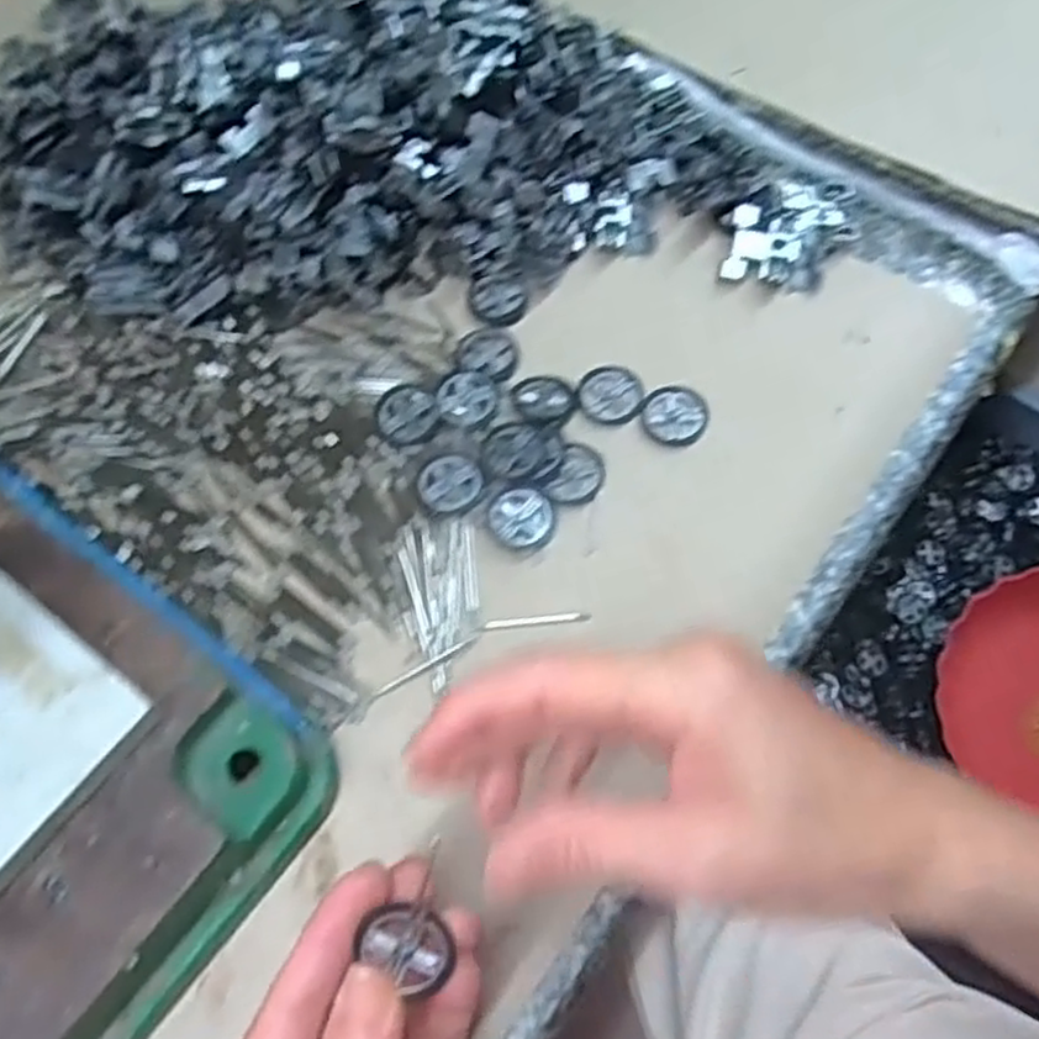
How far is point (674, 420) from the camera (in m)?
0.381
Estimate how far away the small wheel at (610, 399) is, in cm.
38.8
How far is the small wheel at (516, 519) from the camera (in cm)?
36.5
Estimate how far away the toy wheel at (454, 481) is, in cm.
36.9
